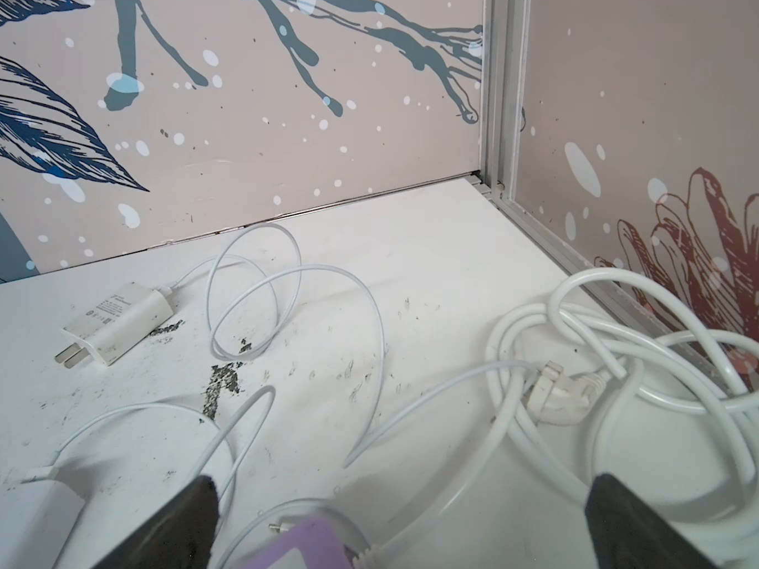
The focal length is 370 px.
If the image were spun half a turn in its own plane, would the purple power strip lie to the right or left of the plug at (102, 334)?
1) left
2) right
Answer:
1) left
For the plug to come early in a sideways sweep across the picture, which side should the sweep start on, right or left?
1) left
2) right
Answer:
1) left
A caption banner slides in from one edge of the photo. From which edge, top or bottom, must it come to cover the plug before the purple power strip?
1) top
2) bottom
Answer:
1) top
